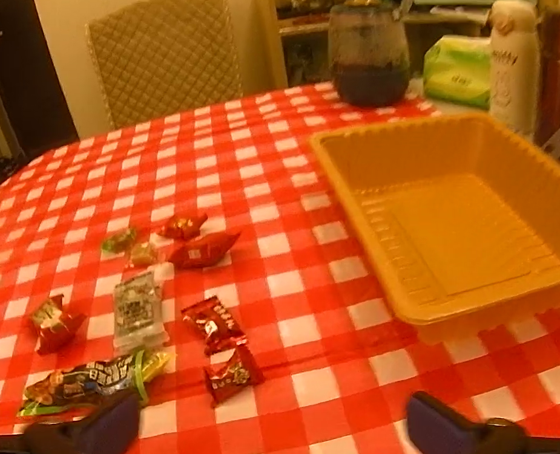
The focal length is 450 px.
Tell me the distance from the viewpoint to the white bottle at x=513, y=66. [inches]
It's 20.3 inches away.
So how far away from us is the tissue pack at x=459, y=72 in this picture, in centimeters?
I'd estimate 65.4 centimeters.
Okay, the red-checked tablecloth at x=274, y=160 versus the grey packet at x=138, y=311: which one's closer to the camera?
The grey packet.
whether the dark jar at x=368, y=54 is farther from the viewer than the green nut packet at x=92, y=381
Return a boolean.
True
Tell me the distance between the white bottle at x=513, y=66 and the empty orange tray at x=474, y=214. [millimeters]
Straight line: 252 millimeters.
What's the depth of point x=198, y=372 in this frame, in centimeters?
It's 31.1 centimeters away.
